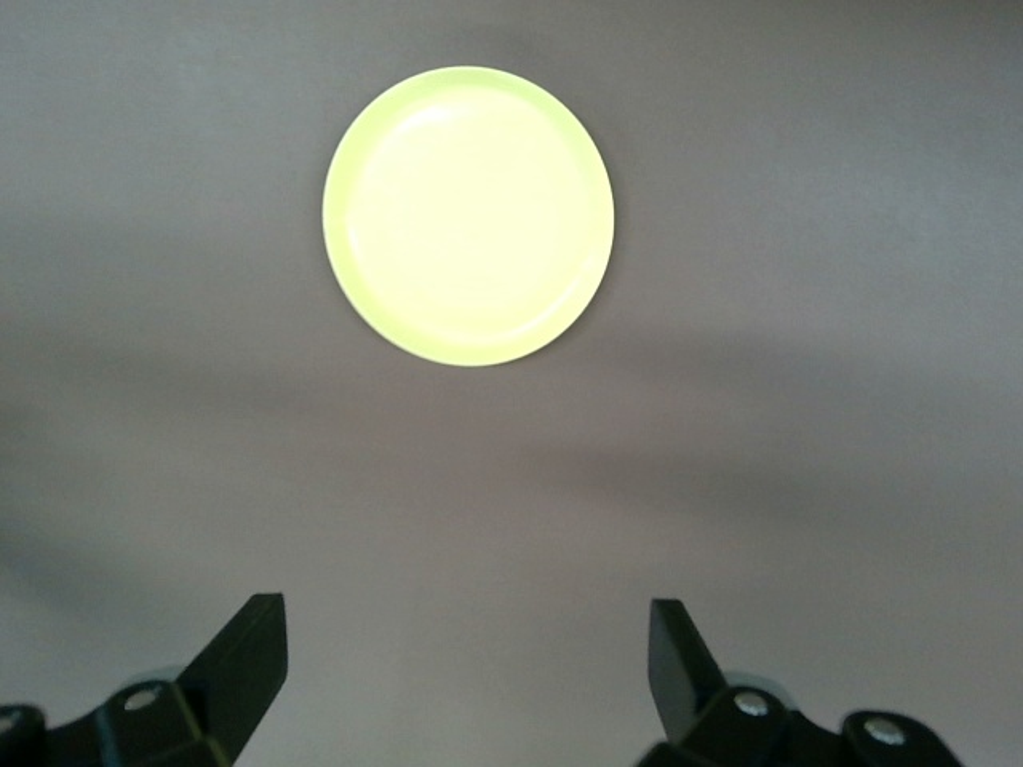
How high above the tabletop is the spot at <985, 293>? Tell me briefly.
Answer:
Its height is 0.000 metres.
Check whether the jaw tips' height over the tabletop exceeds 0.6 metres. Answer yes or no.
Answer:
No
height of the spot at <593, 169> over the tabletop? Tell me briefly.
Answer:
Its height is 0.015 metres.
